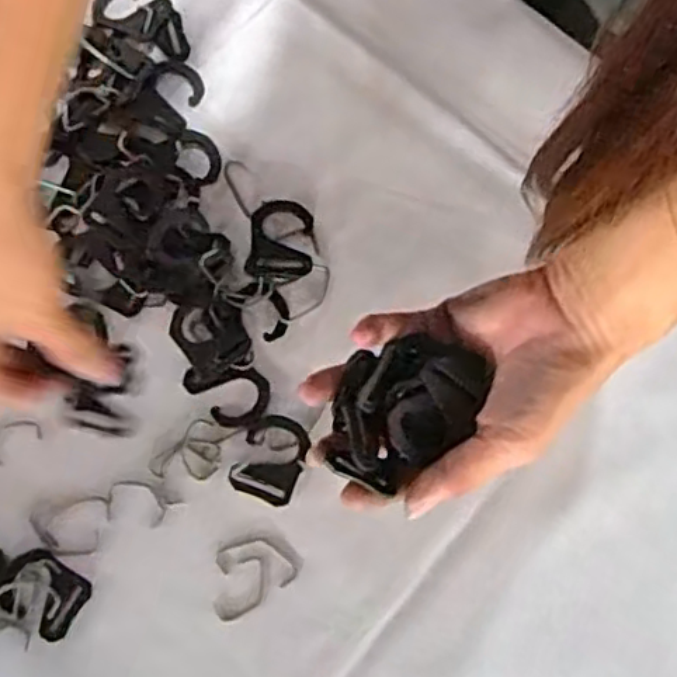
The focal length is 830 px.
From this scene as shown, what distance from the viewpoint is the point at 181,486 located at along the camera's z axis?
426mm

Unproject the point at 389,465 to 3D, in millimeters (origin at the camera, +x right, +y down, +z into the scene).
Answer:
(22, 55, 356)

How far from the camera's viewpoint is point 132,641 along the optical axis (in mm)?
409

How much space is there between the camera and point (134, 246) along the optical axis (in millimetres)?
453

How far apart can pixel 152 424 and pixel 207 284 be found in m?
0.081

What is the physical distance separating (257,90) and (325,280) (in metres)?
0.124

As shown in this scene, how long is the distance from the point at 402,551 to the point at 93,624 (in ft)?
0.527

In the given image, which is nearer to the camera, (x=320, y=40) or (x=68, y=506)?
(x=68, y=506)

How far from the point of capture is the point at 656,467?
1.438 ft

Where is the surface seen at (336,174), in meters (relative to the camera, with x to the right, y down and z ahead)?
(-0.001, -0.093, 0.472)

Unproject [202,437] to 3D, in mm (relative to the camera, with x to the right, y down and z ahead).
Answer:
(-72, 52, 433)

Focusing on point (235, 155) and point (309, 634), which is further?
point (235, 155)

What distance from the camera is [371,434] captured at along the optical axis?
357 millimetres

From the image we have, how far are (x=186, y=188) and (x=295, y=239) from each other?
0.068 metres

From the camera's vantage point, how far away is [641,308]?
0.343 metres

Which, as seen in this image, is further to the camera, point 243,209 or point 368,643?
point 243,209

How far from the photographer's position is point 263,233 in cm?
46.1

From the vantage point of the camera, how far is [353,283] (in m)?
0.454

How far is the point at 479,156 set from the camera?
466 millimetres

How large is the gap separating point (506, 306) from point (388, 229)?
118 mm
